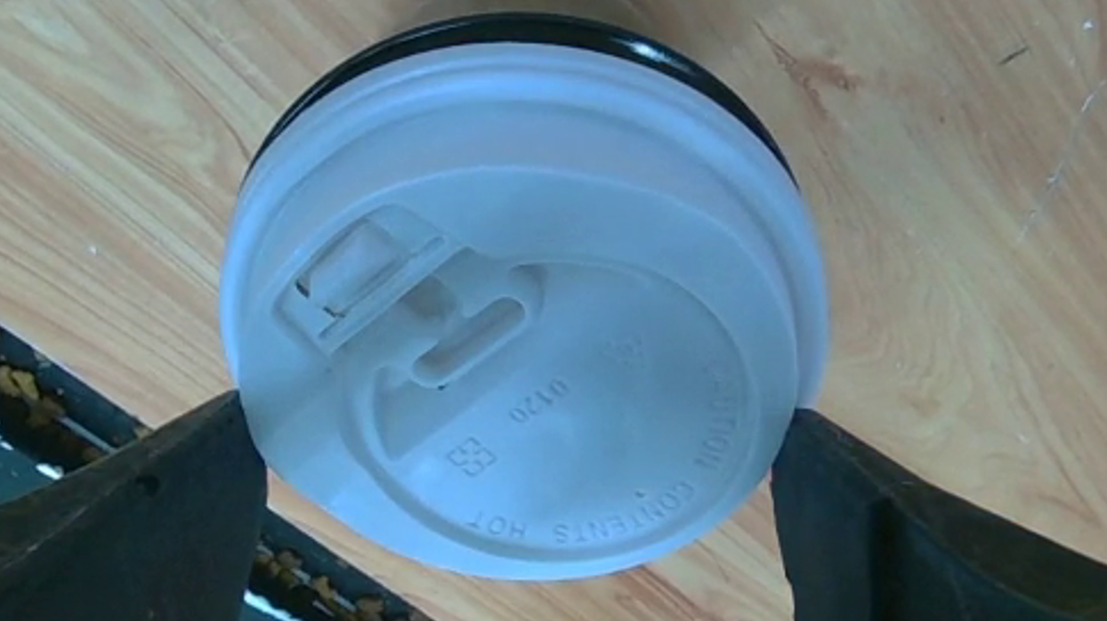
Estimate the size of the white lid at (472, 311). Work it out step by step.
True span ≈ 8.3 cm
Edges: (220, 311), (825, 311)
Apparent span = 825 - 220 = 605 px
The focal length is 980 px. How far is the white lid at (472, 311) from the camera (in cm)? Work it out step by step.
Depth = focal length * true span / apparent span = 980 * 8.3 / 605 = 13.4 cm
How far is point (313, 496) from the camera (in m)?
0.15
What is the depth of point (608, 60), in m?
0.12
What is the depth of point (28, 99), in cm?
22.8
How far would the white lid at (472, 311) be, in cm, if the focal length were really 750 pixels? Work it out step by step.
Depth = focal length * true span / apparent span = 750 * 8.3 / 605 = 10.3 cm
